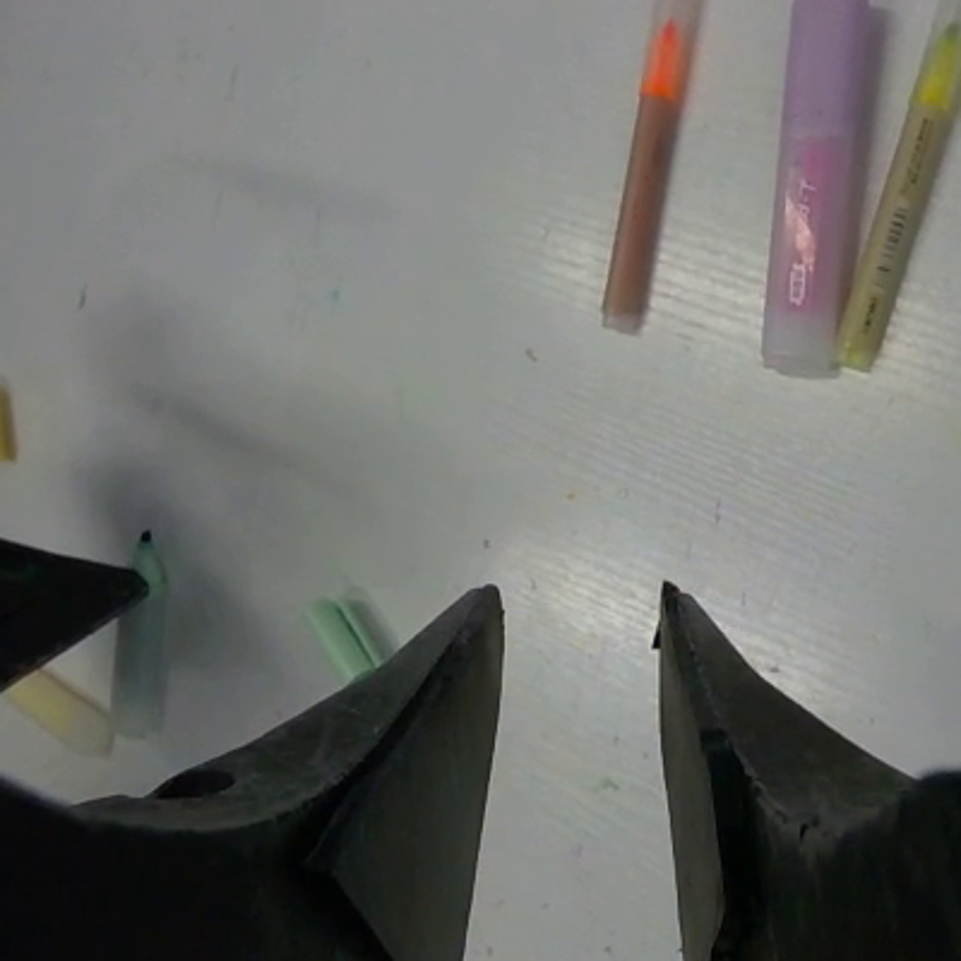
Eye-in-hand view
> To slide the mint-green pen at pixel 140,642 to the nearest side edge of the photo, which way should it move, right or left?
Left
> Would a person facing the camera need to reach to their left to get the mint-green pen at pixel 140,642?
No
